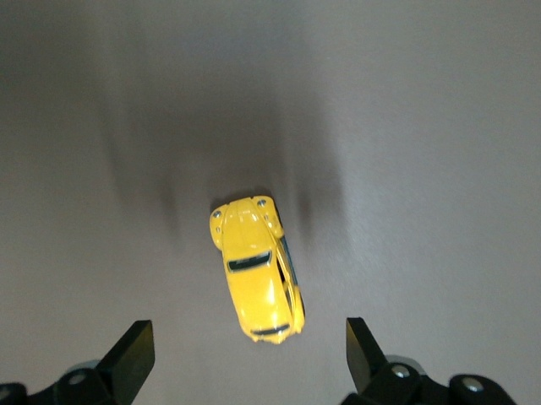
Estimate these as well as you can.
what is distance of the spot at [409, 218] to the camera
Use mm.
225 millimeters.
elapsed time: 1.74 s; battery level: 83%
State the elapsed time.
The elapsed time is 1.74 s.
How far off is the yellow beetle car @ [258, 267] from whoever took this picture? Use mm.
194 millimeters.
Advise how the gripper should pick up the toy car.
Grip gently across its sides.
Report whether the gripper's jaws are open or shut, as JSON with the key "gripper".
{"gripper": "open"}
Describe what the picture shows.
A small yellow toy car sits on a plain grey surface, seen from above between two black gripper fingers.
